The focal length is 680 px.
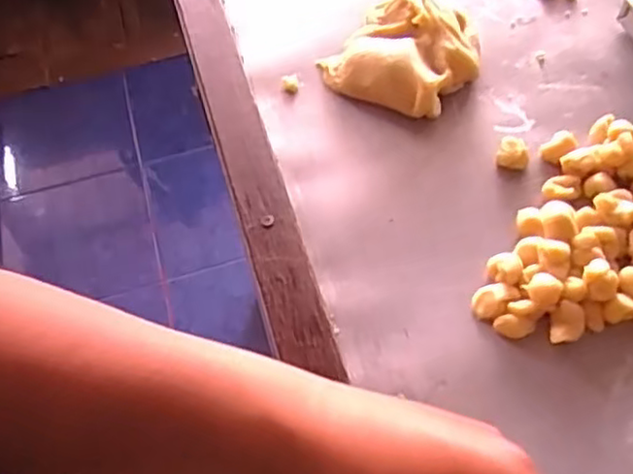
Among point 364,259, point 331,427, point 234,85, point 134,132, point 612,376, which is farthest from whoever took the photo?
point 134,132

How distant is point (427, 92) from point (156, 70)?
3.715 ft

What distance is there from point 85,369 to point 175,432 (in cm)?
4.6

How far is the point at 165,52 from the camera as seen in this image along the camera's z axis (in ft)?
5.032

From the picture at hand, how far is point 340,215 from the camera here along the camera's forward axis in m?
0.481

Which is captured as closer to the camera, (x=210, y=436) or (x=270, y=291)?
(x=210, y=436)

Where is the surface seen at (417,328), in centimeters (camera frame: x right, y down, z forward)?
(6.5, 5.8, 43.1)

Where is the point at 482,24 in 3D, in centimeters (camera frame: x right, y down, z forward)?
(14.3, -18.4, 57.8)

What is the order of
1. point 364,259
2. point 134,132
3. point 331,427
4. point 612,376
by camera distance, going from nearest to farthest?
point 331,427
point 612,376
point 364,259
point 134,132

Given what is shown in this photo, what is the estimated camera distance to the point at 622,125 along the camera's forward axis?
479 mm

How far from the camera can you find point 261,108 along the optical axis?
0.536 m

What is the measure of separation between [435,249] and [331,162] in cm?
10.5

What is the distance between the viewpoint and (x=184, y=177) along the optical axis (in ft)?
4.829

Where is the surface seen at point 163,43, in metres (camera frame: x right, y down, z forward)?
(-0.342, -0.436, 1.532)

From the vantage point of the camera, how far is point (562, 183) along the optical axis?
18.84 inches

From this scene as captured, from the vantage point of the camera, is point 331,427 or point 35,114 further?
point 35,114

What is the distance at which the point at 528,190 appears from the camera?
0.482 meters

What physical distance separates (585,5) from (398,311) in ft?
1.126

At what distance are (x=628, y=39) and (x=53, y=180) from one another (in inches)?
47.84

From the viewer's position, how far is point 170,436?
0.297 m

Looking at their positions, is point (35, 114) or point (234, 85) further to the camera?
point (35, 114)

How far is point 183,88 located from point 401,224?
1125 mm

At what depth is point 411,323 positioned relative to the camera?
0.433 metres
